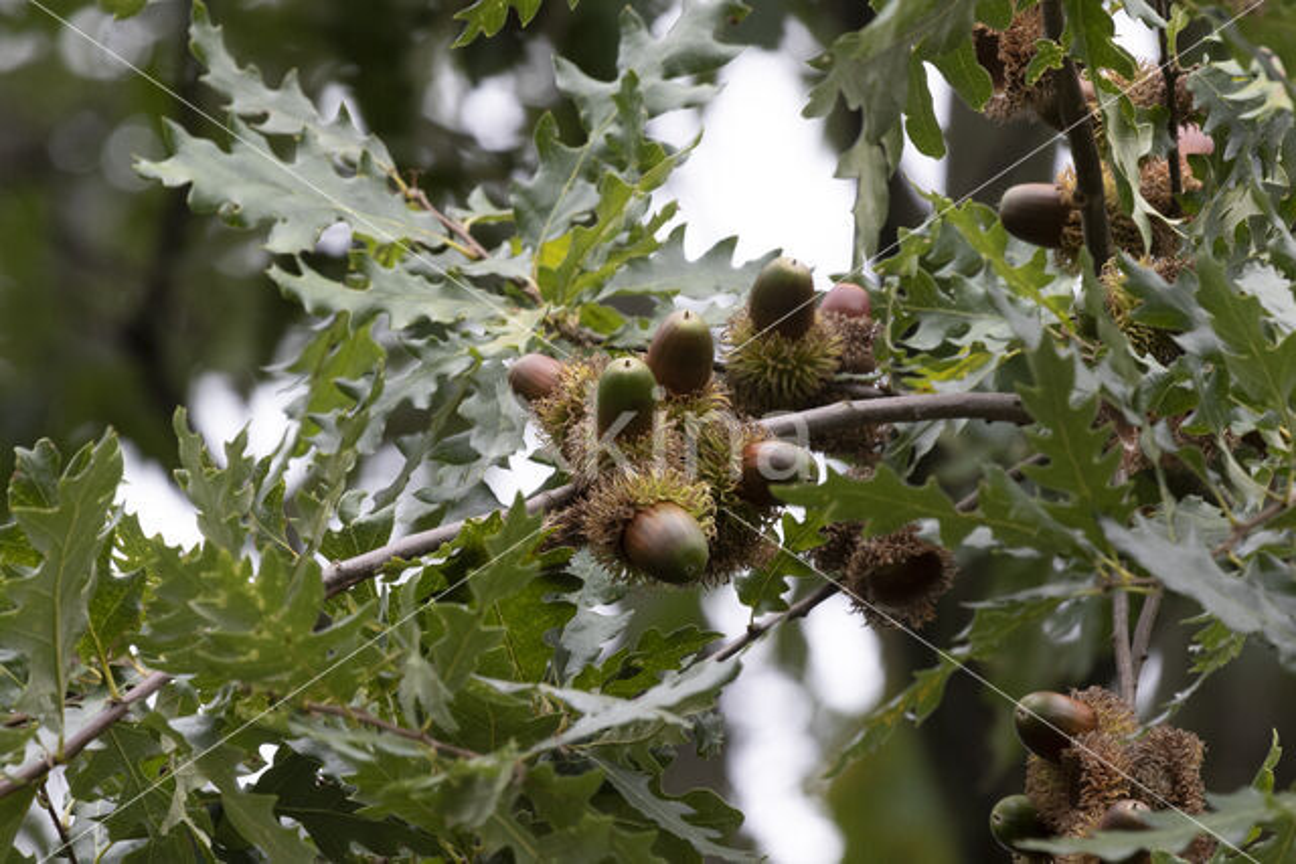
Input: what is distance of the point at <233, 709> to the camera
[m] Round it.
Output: 0.62m
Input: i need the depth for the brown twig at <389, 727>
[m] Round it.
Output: 0.57m
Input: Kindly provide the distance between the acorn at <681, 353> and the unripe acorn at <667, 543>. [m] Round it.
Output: 0.06m
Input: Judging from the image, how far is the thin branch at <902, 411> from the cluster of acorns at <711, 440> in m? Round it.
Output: 0.05m
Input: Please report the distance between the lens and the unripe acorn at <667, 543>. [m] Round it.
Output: 0.65m
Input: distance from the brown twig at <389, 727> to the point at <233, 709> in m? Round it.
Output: 0.07m
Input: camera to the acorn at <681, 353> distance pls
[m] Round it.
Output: 0.68m
